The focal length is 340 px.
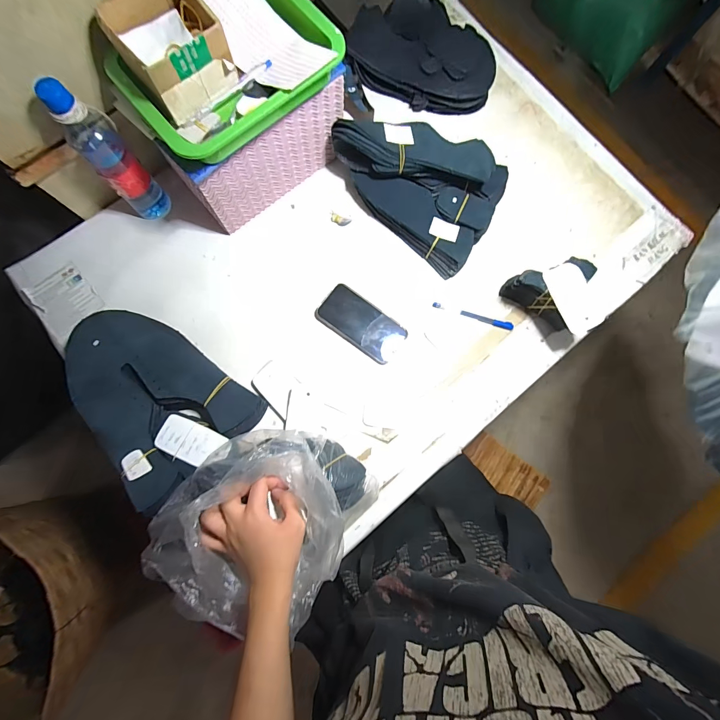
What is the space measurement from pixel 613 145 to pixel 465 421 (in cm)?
205.9

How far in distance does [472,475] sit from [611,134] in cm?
207.9

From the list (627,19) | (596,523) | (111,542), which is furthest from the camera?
(627,19)

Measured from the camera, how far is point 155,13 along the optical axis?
1.318ft

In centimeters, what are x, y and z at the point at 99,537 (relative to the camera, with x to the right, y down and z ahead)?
(-83.2, 56.5, 108.9)

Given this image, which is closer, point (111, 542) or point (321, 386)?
point (321, 386)

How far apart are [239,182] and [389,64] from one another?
0.365 metres

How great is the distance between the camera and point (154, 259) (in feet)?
1.928

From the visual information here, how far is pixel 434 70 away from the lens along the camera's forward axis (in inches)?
23.77

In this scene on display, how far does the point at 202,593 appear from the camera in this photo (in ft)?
1.531

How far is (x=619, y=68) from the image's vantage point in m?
1.650

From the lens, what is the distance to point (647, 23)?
60.75 inches

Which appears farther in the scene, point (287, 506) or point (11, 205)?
point (11, 205)

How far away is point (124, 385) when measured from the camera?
0.513 meters

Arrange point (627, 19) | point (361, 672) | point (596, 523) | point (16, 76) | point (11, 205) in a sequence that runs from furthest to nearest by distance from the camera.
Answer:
point (627, 19), point (596, 523), point (11, 205), point (16, 76), point (361, 672)

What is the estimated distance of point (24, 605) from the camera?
126.8 cm

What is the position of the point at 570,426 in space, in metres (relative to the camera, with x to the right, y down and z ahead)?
(0.879, 0.276, 1.423)

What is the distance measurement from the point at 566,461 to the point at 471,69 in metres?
1.393

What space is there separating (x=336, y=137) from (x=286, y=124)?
8.8 centimetres

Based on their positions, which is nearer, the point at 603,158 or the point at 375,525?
the point at 375,525

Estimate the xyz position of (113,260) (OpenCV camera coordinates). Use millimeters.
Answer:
(-423, -170, 586)

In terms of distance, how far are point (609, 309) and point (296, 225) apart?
0.584 m

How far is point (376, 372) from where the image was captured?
575 millimetres
